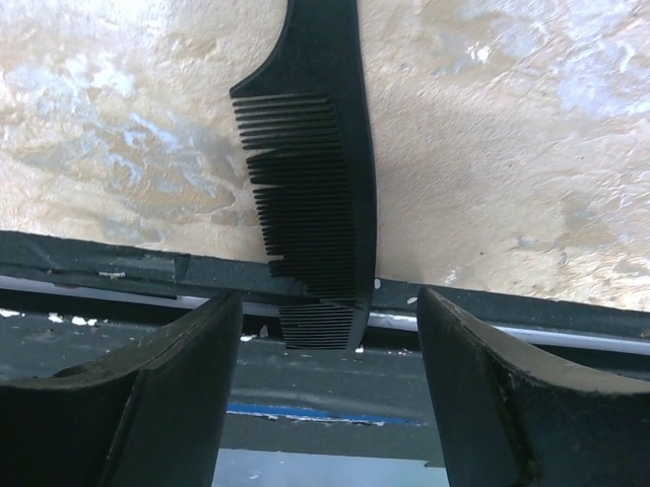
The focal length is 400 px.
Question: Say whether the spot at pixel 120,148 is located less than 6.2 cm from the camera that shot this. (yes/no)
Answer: no

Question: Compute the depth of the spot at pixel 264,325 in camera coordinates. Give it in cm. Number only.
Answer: 16.6

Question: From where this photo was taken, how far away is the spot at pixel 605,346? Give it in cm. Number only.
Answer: 18.9

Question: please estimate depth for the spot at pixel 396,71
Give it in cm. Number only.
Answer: 9.5

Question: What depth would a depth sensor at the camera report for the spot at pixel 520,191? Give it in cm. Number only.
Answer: 12.0

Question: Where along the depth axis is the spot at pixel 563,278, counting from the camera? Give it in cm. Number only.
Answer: 14.8

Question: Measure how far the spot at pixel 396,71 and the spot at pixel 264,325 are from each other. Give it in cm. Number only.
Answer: 11.2

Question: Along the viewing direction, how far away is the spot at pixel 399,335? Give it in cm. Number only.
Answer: 17.6

